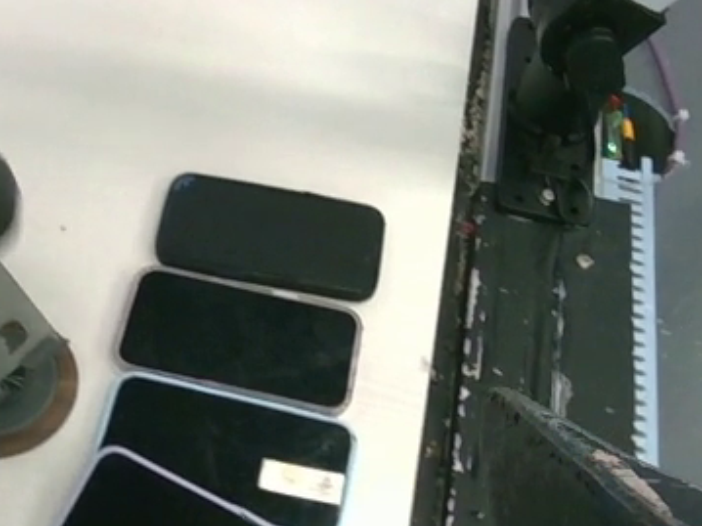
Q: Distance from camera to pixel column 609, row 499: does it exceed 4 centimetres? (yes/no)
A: Yes.
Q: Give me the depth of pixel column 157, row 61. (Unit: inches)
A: 25.6 inches.
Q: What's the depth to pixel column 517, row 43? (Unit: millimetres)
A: 711 millimetres.
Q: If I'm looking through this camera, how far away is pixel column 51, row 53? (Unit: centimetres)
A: 63.6 centimetres.
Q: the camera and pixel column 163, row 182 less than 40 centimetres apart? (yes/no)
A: No.
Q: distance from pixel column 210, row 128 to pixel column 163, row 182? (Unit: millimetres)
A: 61 millimetres.
